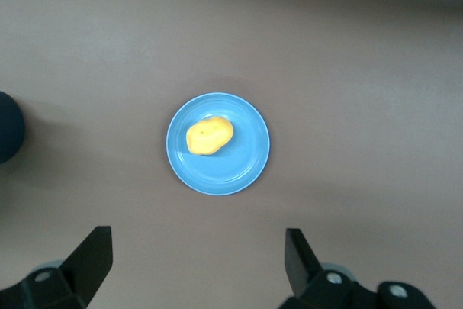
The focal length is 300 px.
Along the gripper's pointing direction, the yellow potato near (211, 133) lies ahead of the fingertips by fifteen inches.
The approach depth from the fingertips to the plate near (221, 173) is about sixteen inches.
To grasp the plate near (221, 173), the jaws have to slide right.
